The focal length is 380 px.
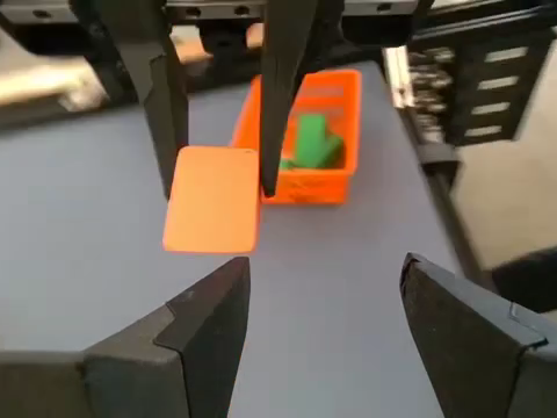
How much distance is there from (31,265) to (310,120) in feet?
1.061

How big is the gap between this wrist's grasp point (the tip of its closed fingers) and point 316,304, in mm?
201

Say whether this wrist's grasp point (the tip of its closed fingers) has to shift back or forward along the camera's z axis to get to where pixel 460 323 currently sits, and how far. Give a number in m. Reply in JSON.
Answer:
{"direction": "back", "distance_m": 0.036}

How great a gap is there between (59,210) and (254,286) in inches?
10.07

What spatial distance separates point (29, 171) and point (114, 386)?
533 mm

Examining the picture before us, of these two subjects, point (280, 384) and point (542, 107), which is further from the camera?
point (542, 107)

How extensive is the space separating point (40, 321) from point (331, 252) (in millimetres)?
268

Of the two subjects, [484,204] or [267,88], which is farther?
[484,204]

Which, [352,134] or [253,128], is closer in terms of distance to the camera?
[352,134]

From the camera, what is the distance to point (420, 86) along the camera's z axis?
1.801ft

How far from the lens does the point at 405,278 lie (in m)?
0.101

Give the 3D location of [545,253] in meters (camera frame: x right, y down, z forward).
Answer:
(0.440, 0.073, 0.598)

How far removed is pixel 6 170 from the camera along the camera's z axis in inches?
19.39

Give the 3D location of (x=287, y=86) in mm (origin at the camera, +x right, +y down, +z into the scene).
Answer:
(3, -45, 139)

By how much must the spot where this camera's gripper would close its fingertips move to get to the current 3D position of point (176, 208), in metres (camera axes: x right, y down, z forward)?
(-0.048, -0.020, 0.019)

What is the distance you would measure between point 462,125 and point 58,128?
59.9 cm

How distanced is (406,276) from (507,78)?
55.0 cm

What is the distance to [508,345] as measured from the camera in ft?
0.193

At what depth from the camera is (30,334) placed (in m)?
0.333

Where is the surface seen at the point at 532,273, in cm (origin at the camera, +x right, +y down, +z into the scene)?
(42.3, 10.7, 60.6)

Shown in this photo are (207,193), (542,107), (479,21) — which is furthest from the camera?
(542,107)

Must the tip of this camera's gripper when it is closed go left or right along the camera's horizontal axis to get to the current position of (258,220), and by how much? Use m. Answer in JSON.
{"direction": "left", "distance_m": 0.021}

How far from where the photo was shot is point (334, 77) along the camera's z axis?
0.399 m

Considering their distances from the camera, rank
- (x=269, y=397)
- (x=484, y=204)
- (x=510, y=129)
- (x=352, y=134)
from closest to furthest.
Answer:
(x=269, y=397)
(x=352, y=134)
(x=510, y=129)
(x=484, y=204)

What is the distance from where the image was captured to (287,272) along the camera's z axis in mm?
325

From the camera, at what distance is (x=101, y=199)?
1.395 ft

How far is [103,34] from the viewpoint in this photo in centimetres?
13.9
